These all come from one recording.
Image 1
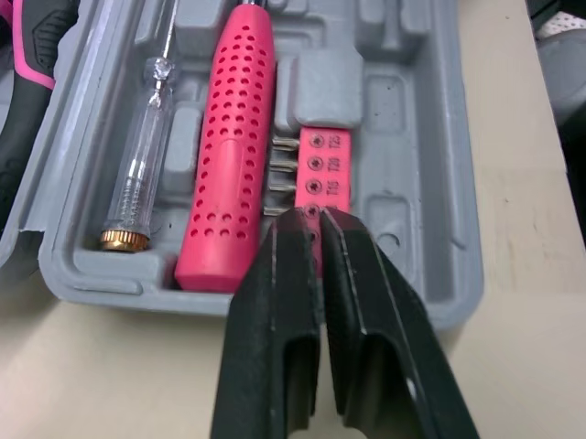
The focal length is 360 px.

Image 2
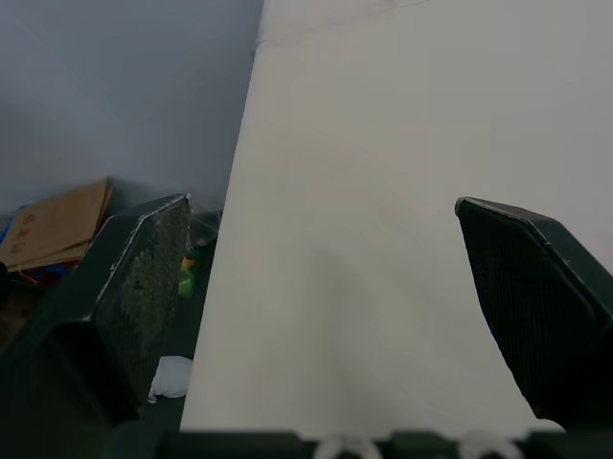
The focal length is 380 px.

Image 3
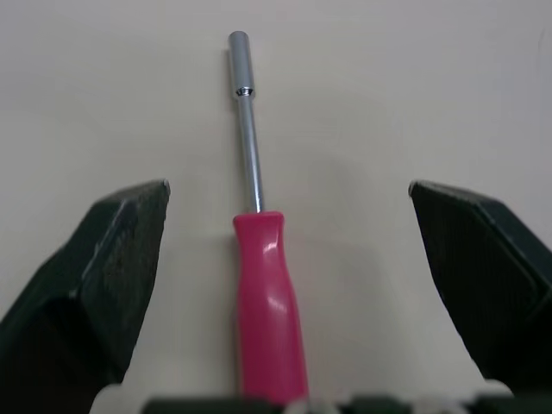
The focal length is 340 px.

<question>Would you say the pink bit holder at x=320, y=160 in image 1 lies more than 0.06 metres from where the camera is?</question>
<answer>yes</answer>
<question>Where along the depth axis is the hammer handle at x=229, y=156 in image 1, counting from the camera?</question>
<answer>0.109 metres or so.</answer>
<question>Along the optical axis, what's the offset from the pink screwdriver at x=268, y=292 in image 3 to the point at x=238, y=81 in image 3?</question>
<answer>Roughly 0.047 metres farther from the camera.</answer>
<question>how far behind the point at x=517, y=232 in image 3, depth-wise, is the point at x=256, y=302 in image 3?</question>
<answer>Something like 0.047 metres.</answer>
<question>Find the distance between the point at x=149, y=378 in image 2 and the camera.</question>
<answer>About 0.071 metres.</answer>
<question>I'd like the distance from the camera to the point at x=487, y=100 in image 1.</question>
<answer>About 0.149 metres.</answer>
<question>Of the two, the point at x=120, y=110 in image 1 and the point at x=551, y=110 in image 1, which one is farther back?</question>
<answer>It would be the point at x=551, y=110 in image 1.</answer>
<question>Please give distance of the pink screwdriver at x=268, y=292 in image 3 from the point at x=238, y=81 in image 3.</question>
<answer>About 0.100 metres.</answer>
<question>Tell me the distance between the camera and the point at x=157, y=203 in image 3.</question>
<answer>Somewhere near 0.088 metres.</answer>
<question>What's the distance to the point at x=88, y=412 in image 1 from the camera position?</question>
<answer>That's 0.106 metres.</answer>
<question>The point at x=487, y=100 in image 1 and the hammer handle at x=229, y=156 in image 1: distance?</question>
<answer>My estimate is 0.113 metres.</answer>
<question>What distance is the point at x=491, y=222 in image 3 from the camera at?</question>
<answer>It's about 0.065 metres away.</answer>
